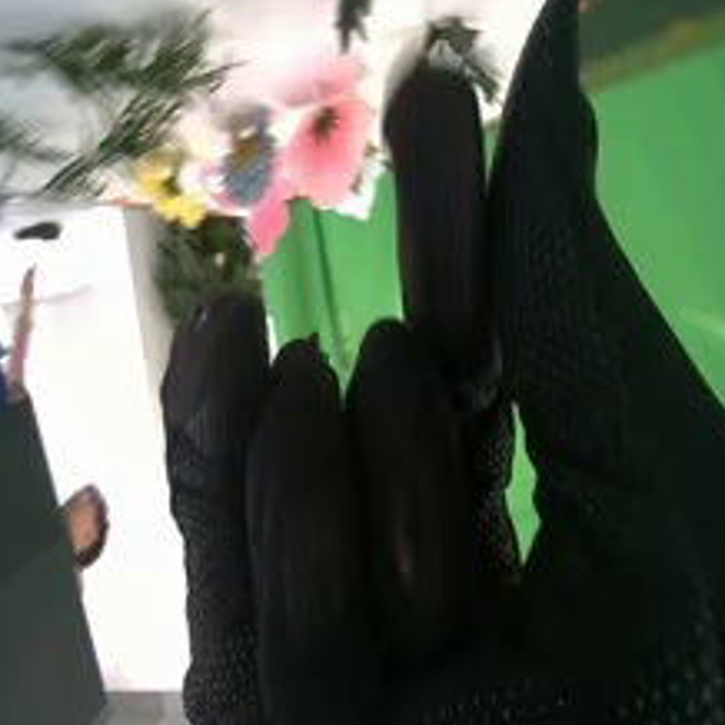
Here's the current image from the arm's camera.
**Question:** Camera distance of the spot at pixel [41, 490]?
**Answer:** 66 centimeters.

**Question:** 14 centimeters — is the spot at pixel [334, 167] closer than that to the camera? Write 1 for yes and 0 for no.
**Answer:** 0

**Question:** How far off is the spot at pixel [78, 653] from the spot at pixel [61, 573]?
**Answer:** 9 centimeters.

**Question:** From where this photo was taken, how far away is the spot at pixel [144, 234]?
**Answer:** 287 centimeters.

**Question:** From where the camera sits, does the spot at pixel [297, 157] lie nearer than the spot at pixel [78, 653]? Write 1 for yes and 0 for no.
**Answer:** 1

